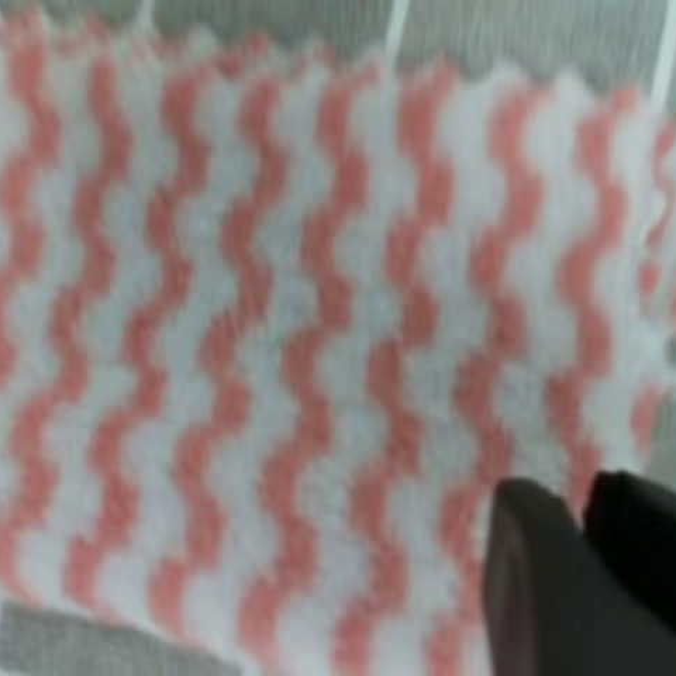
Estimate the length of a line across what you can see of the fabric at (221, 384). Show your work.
True span ≈ 11.4 cm
Edge pixels: (193, 644), (260, 39)
Span in pixels = sqrt((260 - 193)^2 + (644 - 39)^2) = 609 px
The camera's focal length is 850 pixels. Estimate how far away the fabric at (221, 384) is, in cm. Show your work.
Distance from the camera = focal length * true span / span in pixels = 850 * 11.4 / 609 = 15.9 cm
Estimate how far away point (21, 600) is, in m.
0.156
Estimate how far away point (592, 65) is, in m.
0.159
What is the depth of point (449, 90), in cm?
16.1
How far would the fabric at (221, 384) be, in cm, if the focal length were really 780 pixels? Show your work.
Distance from the camera = focal length * true span / span in pixels = 780 * 11.4 / 609 = 14.6 cm
